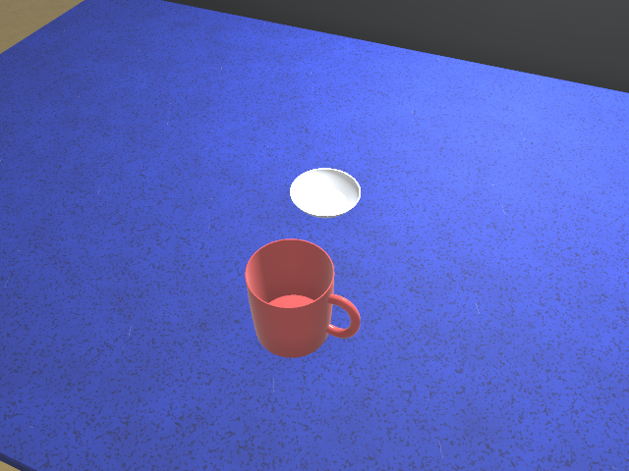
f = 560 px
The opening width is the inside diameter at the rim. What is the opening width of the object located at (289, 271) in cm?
8.5 centimetres
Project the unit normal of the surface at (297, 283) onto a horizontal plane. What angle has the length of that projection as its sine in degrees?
87 deg
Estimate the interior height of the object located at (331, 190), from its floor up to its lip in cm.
1.9 centimetres
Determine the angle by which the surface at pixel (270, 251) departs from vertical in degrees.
0 deg
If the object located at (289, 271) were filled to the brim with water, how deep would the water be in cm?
9.1 centimetres
